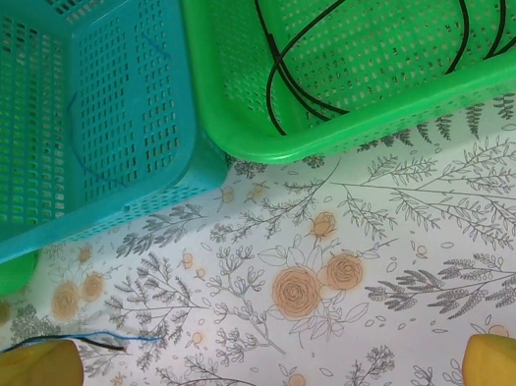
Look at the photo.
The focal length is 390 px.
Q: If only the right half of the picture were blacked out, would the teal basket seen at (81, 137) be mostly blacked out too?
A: No
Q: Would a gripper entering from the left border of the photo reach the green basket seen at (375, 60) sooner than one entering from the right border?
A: No
